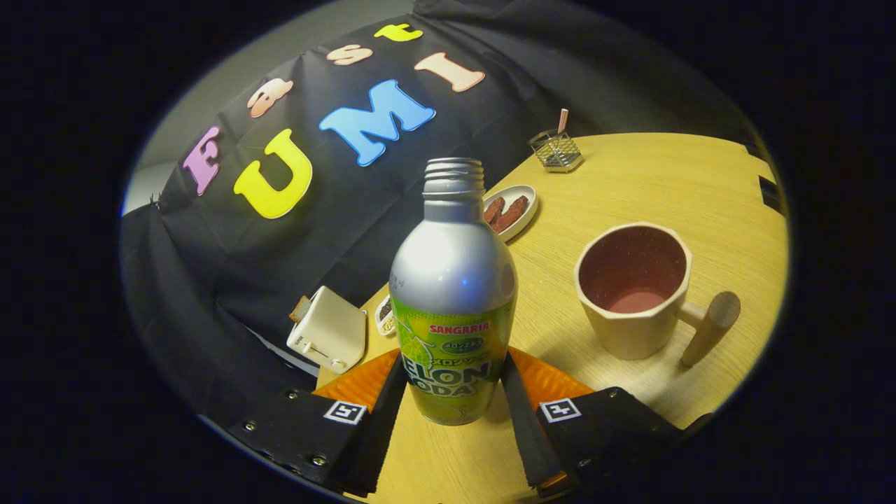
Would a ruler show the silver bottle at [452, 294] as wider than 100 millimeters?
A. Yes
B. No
B. No
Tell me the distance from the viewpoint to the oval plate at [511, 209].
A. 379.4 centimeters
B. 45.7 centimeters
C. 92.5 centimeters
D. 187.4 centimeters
B. 45.7 centimeters
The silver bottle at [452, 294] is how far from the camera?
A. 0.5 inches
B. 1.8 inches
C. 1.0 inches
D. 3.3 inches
D. 3.3 inches
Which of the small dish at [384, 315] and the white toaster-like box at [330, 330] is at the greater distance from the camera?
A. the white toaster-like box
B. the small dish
B. the small dish
